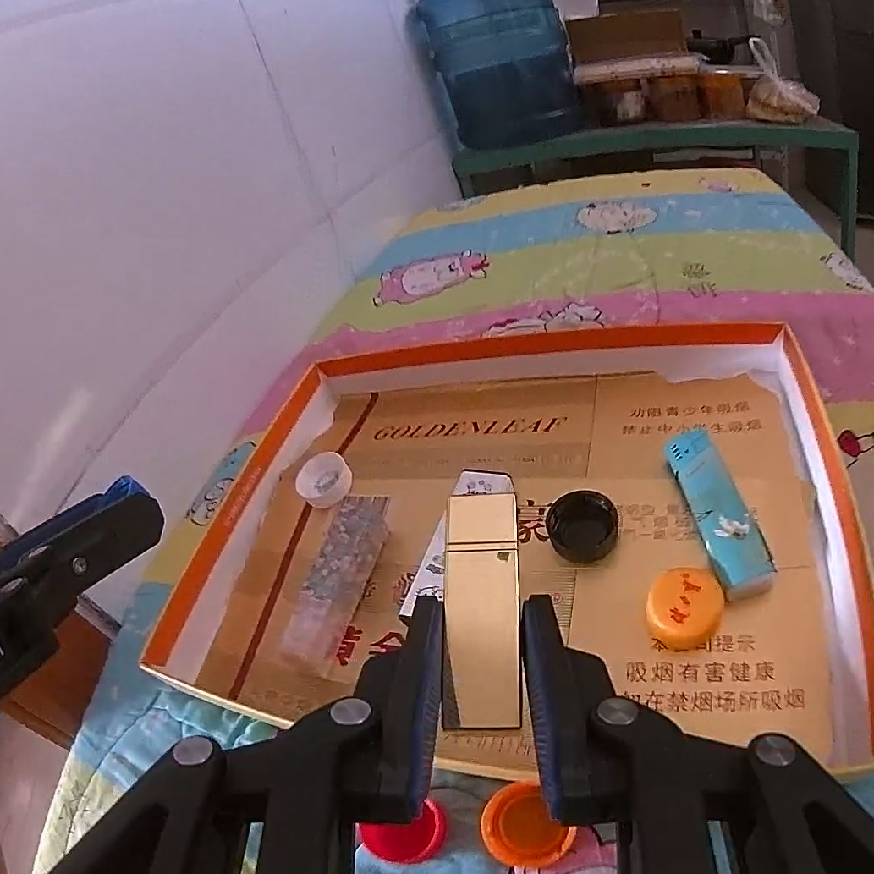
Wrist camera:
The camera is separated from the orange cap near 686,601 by 177mm.
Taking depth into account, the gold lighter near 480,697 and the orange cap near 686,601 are 102mm apart.
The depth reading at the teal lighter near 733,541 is 187mm.
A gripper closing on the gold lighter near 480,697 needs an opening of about 17mm.
